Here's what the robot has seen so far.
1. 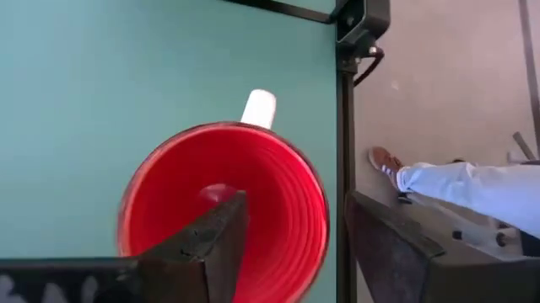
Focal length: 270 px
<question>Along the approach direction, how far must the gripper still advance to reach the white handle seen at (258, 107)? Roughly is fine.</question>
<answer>It's 139 mm.</answer>
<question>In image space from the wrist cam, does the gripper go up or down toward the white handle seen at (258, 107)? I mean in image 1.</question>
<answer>Move up in the image.</answer>
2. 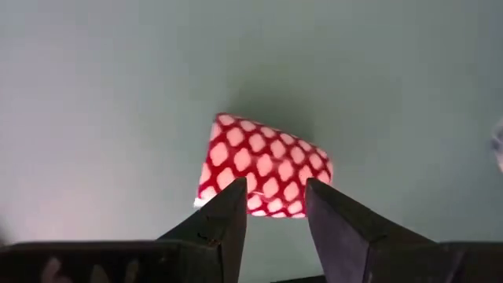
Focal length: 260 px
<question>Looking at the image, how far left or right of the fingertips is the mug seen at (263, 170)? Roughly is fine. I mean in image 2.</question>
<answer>3 mm left to line up with the mug seen at (263, 170).</answer>
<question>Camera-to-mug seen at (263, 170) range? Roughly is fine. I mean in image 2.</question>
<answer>I'd say 190 mm.</answer>
